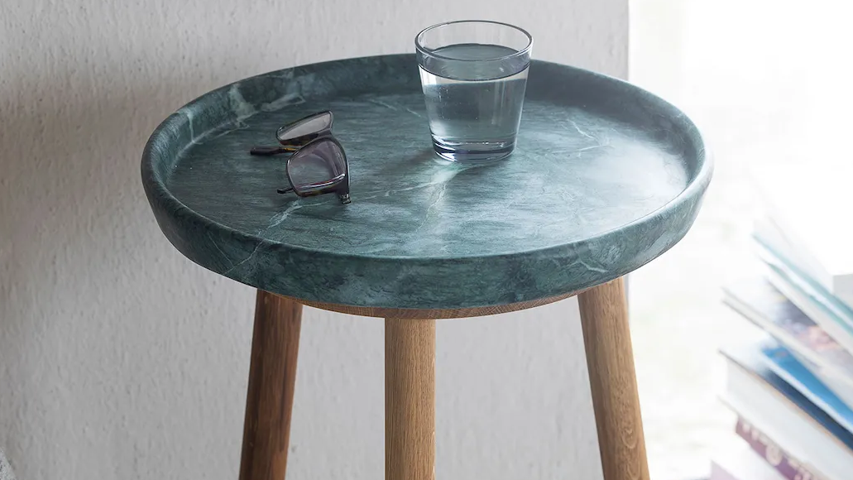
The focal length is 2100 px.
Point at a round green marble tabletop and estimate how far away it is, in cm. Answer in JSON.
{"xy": [425, 204], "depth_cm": 124.1}
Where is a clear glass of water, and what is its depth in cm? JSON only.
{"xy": [473, 87], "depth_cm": 125.7}
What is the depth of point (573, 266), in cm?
117.2
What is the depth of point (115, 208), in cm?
145.8
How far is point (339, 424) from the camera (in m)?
1.581
